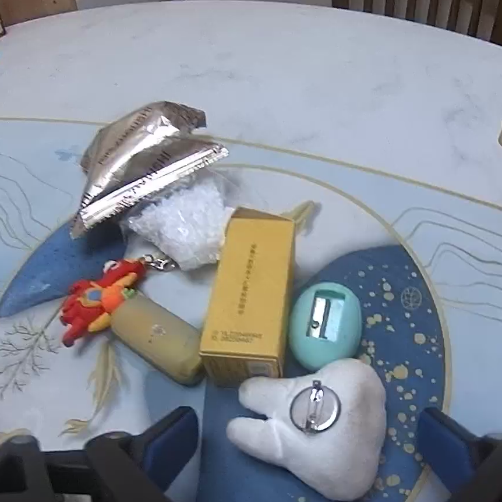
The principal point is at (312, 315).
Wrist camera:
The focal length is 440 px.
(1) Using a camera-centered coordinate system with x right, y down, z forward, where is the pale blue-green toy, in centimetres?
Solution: (0.6, 0.8, 17.7)
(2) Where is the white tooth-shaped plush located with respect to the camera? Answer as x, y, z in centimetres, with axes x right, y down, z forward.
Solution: (0.9, 5.1, 14.4)
